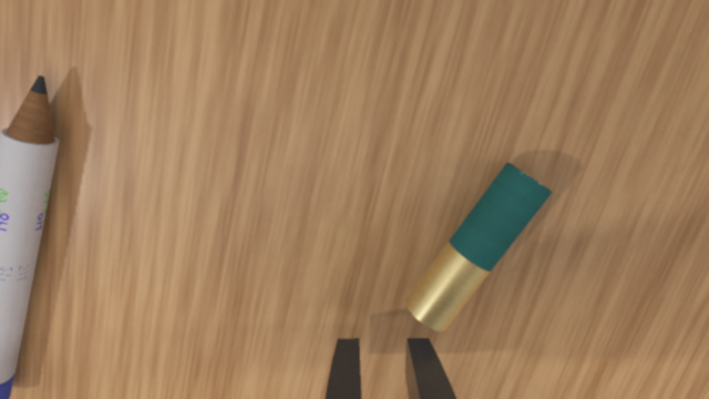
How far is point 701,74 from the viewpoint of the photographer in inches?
4.98

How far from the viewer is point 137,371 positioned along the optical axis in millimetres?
151

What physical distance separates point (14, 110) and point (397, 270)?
0.377 ft

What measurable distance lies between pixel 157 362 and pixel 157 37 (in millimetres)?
99

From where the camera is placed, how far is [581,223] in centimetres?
13.9

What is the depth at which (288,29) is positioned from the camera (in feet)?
0.40

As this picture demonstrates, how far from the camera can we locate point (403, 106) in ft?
0.42

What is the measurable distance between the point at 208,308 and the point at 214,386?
0.03m

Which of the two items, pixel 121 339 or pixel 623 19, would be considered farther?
pixel 121 339

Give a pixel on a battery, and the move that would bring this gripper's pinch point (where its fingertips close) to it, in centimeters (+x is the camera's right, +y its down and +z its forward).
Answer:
(476, 246), offset (2.4, -3.4, -1.5)

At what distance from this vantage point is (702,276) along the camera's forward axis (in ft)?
0.47

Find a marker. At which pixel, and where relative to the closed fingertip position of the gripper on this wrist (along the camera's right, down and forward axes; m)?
(22,216), offset (-0.096, -0.042, -0.017)

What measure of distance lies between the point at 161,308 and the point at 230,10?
0.295 feet

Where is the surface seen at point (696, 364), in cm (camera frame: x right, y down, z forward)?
(11.2, 5.4, 15.4)

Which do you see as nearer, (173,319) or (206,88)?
(206,88)

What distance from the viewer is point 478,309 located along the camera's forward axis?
14.6 cm

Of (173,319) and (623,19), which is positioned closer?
(623,19)

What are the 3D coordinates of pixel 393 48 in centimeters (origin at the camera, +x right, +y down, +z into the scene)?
(1.0, -4.0, 12.3)

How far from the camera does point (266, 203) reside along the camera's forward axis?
13.5cm
